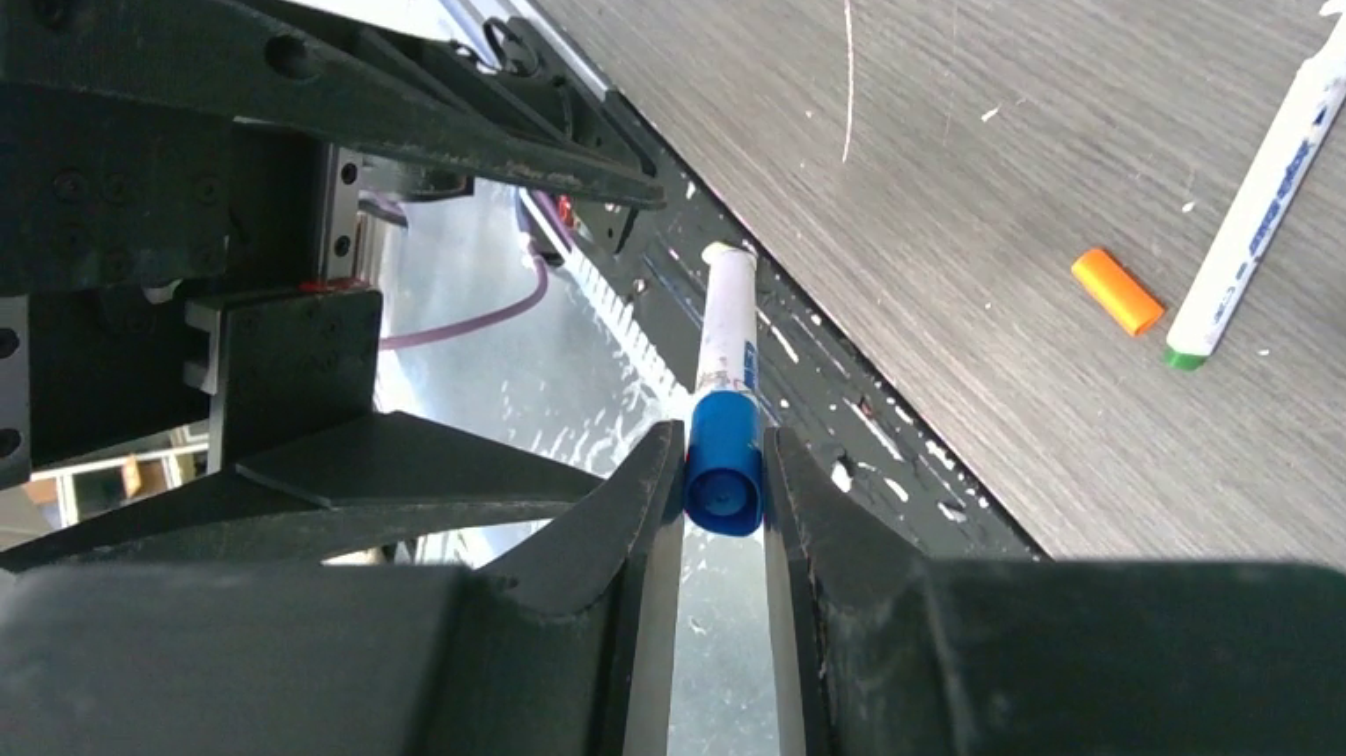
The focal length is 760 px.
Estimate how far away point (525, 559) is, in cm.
8.0
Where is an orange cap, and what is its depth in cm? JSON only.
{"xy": [1137, 310], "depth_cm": 24.3}
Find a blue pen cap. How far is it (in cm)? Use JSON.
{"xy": [722, 465], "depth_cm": 13.3}
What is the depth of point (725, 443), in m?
0.141
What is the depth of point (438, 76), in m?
0.193
